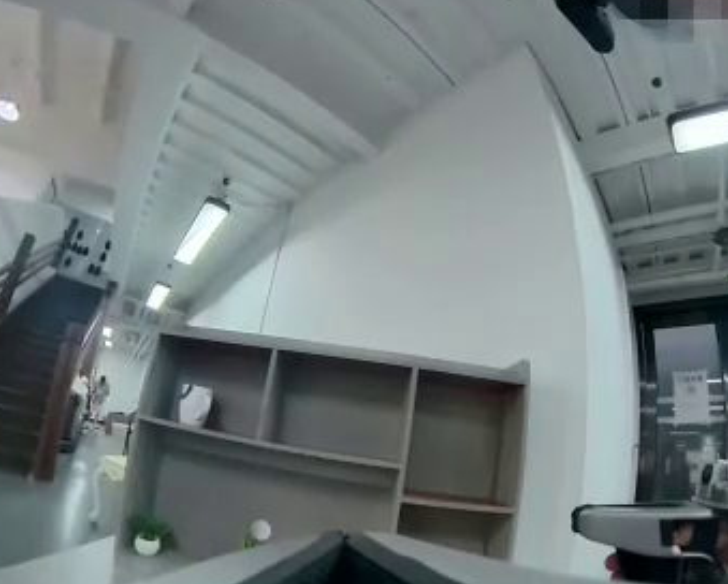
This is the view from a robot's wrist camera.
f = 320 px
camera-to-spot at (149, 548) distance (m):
0.58
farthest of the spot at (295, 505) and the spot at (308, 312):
spot at (308, 312)
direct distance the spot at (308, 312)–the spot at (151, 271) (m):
3.69
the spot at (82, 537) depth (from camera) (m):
1.17
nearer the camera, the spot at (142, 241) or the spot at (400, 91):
spot at (400, 91)
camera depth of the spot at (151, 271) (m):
4.29
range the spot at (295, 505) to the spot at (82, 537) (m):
1.83
